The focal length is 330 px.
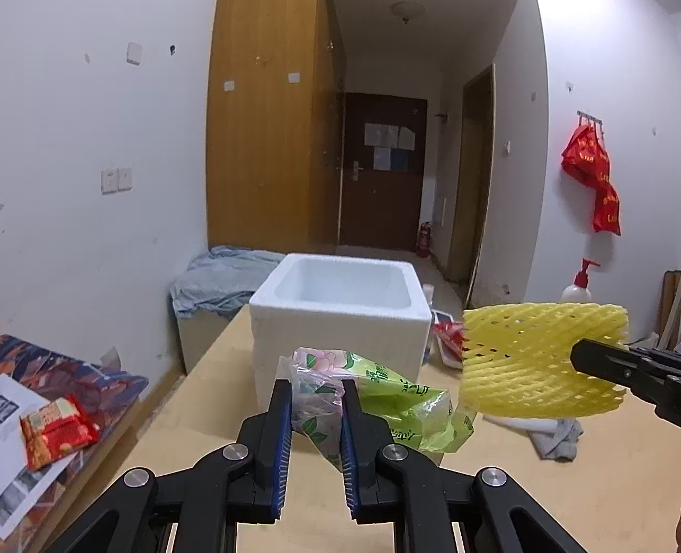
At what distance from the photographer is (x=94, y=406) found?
0.320 metres

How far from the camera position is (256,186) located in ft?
5.529

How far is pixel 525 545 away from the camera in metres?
0.045

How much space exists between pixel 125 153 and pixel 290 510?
49.57 inches

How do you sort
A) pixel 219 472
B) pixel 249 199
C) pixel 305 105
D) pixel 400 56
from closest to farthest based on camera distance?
pixel 219 472, pixel 305 105, pixel 249 199, pixel 400 56

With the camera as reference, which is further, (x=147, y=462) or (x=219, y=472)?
(x=147, y=462)

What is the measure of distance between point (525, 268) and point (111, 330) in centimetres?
206.3

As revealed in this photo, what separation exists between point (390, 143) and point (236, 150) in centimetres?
275.7

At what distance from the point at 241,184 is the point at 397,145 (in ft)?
9.198

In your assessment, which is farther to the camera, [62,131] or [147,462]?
[62,131]

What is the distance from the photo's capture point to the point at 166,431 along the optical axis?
315mm

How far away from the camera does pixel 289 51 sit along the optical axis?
1.431 meters

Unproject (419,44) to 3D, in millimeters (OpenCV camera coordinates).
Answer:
(935, -2607, 2901)

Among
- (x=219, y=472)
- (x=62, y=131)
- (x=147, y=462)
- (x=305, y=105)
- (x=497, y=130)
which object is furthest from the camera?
(x=497, y=130)

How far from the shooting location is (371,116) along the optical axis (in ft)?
12.480

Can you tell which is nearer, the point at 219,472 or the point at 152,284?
the point at 219,472

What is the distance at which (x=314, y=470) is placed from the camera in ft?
0.967

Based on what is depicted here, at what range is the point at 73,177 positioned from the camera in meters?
0.729

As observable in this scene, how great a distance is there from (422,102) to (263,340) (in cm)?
423.6

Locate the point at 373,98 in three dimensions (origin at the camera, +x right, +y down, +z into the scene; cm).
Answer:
(46.0, -228.7, 372.2)

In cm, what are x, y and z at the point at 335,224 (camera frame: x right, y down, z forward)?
(-4.8, -60.3, 376.4)

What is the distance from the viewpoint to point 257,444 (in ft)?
0.262

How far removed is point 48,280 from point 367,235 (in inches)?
151.40
